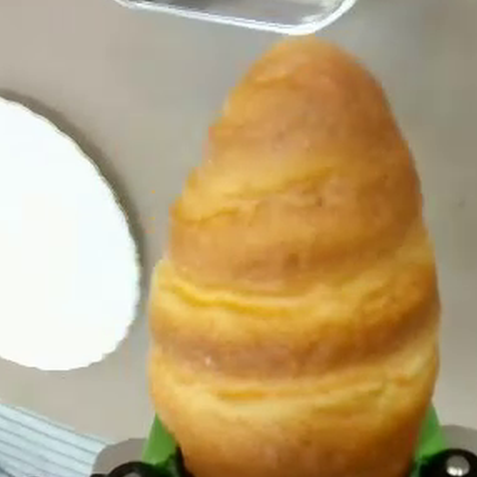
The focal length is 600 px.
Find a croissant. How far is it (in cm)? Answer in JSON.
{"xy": [296, 304], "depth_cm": 9.5}
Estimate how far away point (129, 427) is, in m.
0.476
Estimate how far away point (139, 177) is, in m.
0.364
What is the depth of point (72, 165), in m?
0.358
